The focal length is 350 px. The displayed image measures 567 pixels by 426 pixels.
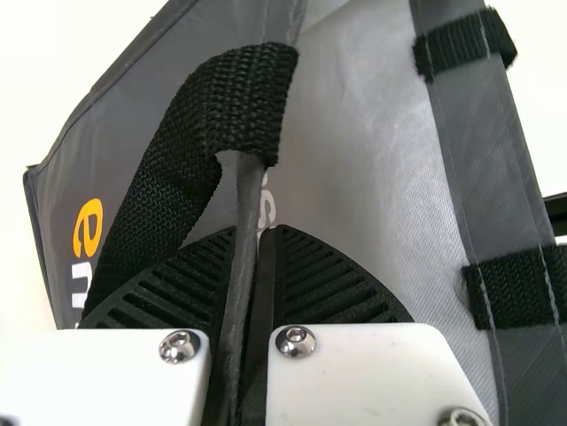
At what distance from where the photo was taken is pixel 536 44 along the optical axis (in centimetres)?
33.9

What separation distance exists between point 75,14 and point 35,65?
0.301 feet

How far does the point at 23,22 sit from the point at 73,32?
50mm

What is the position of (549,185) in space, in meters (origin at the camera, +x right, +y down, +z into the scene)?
(0.275, -0.028, 0.357)

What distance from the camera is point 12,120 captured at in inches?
15.04

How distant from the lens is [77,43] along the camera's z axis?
0.43 meters

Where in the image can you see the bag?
(371,159)

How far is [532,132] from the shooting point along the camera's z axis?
362 millimetres

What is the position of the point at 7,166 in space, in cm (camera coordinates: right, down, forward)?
(-30.2, -5.0, 37.5)

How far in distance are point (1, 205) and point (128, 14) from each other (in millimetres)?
289

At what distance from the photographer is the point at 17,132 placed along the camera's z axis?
387 mm

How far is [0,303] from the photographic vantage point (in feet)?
1.13

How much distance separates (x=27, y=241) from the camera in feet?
1.21

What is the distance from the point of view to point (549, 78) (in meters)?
0.34
